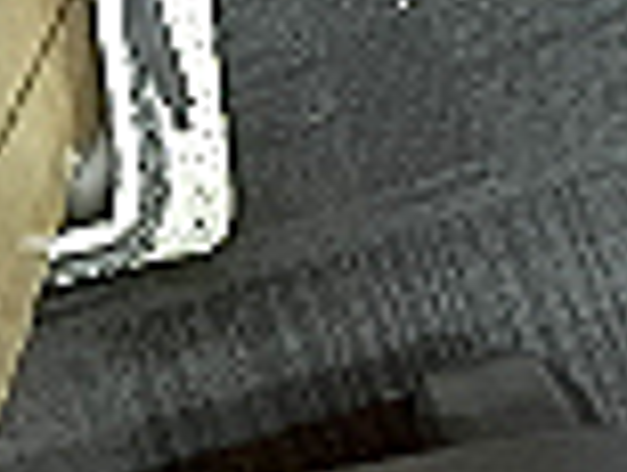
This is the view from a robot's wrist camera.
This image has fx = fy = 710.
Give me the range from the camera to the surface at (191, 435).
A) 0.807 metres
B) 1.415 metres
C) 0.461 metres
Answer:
C
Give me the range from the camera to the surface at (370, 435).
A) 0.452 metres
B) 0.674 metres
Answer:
A
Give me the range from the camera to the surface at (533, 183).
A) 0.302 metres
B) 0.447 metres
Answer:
B
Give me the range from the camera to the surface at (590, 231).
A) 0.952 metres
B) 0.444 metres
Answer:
B
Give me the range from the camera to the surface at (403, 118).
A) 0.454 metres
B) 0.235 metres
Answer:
A
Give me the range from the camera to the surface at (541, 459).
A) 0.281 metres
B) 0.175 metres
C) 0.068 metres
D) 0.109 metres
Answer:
A
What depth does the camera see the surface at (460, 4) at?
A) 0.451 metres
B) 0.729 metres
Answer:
A
